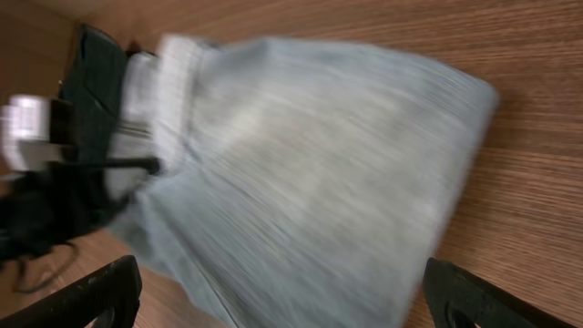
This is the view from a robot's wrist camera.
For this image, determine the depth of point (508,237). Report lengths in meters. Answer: 0.173 m
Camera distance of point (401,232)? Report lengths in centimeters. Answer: 18.4 cm
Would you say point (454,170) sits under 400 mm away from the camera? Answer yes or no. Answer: yes
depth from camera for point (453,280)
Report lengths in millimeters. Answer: 81 mm
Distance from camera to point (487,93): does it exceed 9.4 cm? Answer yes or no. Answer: yes
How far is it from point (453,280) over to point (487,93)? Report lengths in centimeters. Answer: 14.5 cm
